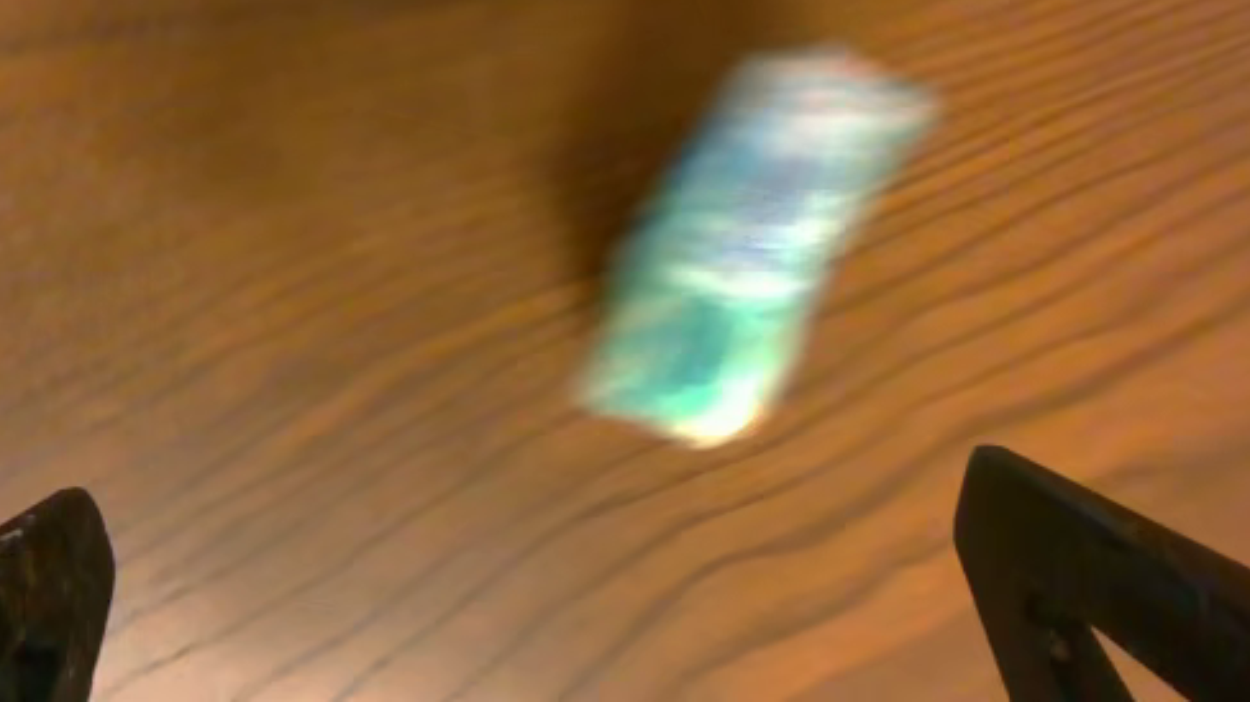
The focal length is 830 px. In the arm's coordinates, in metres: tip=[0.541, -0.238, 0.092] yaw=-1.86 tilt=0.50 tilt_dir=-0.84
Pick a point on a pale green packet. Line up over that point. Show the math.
Pale green packet: at (815, 124)
Where the gripper would land: (392, 389)
Offset right in the picture ≈ 0.093 m
Offset up in the picture ≈ 0.061 m
Picture right, in the arm's axes = (cos(yaw), sin(yaw)) = (cos(-1.86), sin(-1.86)) = (-0.285, -0.958)
Picture up, in the arm's axes = (-sin(yaw), cos(yaw)) = (0.958, -0.285)
Move = offset right × picture right + offset up × picture up = 0.093 × (-0.285, -0.958) + 0.061 × (0.958, -0.285) = (0.032, -0.106) m
New position = tip + move = (0.541, -0.238) + (0.032, -0.106) = (0.573, -0.344) m
Length of the move = √(0.032² + (-0.106)²) = 0.111 m
Lined up to begin with (within 0.02 m)? 0.111 ≥ 0.02, so no
